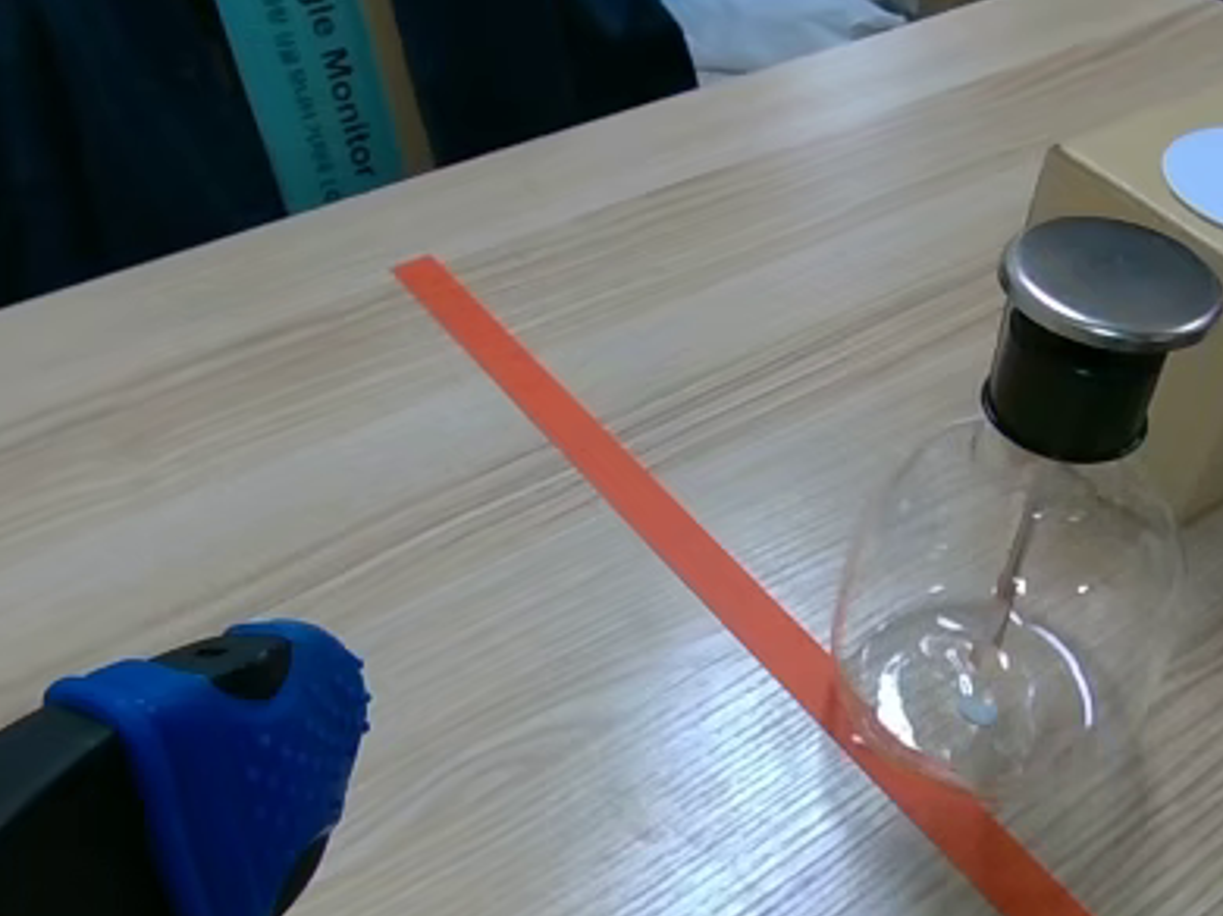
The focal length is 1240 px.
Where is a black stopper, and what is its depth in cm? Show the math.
Location: (1105, 293)
Edges: (1088, 461), (1119, 224)
Span in pixels = sqrt((1119 - 1088)^2 + (461 - 224)^2) = 239 px
True span: about 5.4 cm
Distance from the camera = focal length * true span / span in pixels = 1240 * 5.4 / 239 = 28.0 cm
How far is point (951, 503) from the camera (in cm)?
31.3
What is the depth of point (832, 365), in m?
0.487
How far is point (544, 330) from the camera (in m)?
0.493
